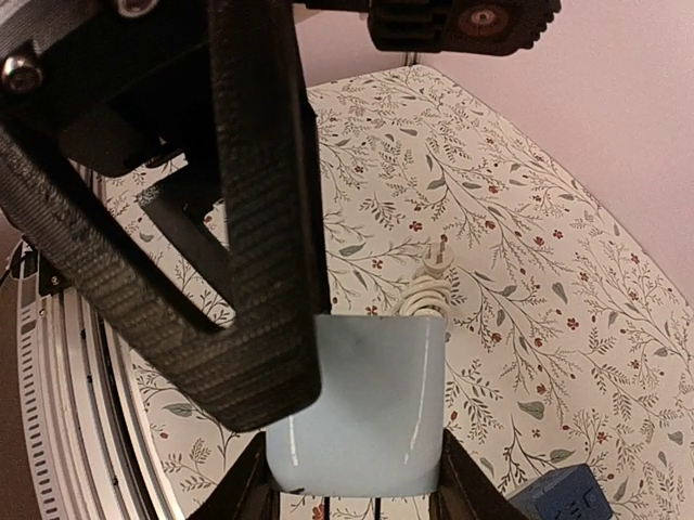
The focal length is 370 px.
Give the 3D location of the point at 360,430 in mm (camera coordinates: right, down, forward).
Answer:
(3, 36, 72)

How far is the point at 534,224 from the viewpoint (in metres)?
0.480

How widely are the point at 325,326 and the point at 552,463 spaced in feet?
1.182

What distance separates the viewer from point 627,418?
0.316 meters

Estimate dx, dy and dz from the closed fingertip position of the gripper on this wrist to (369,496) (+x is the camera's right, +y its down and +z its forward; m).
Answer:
(0.003, 0.000, -0.024)

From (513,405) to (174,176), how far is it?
1.199 ft

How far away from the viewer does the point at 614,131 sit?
1.451 feet

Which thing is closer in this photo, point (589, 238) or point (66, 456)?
point (66, 456)

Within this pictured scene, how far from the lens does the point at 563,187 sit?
530 millimetres

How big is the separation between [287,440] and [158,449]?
12.59 inches

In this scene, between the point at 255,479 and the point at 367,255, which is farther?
the point at 367,255

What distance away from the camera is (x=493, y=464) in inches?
11.84

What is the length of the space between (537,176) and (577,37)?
0.241 meters

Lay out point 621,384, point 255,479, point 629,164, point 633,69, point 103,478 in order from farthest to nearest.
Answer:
point 629,164
point 633,69
point 621,384
point 103,478
point 255,479

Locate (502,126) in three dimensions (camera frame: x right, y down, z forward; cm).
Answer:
(28.8, -24.7, 62.2)

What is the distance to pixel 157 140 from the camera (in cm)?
9.8

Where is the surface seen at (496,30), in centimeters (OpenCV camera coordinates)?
(4.1, -6.3, 8.4)

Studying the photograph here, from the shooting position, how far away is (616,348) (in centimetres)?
36.9

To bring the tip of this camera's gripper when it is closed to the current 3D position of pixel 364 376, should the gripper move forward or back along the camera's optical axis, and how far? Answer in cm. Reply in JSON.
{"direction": "back", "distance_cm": 1.8}

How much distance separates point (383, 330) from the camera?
3.07 inches

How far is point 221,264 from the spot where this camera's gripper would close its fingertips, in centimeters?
6.6

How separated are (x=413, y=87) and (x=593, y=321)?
547mm

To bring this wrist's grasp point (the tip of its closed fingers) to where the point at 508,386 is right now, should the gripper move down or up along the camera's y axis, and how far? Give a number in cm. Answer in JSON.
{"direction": "down", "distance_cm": 8.2}

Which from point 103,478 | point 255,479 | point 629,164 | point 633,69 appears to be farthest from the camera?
point 629,164

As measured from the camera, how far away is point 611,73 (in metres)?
0.402

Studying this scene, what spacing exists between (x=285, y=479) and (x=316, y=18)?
74.9 cm
